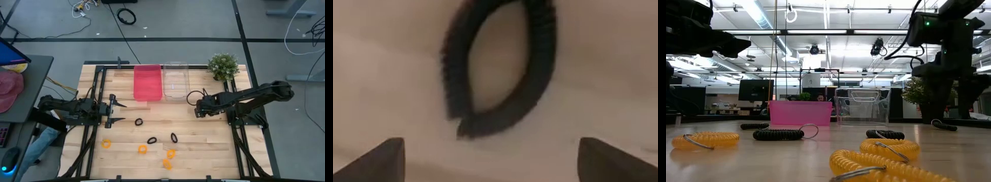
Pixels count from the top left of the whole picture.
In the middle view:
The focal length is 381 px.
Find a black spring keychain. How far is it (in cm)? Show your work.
Position in the image: (498, 55)
Edges: (442, 56), (555, 49)
Span in pixels = √((555 - 442)² + (56 - 49)²) = 113 px
Real span ≈ 4.5 cm
Depth = focal length · real span / span in pixels = 381 · 4.5 / 113 = 15.2 cm
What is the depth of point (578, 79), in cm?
15.4
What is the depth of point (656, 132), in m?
0.16
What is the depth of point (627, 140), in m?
0.16
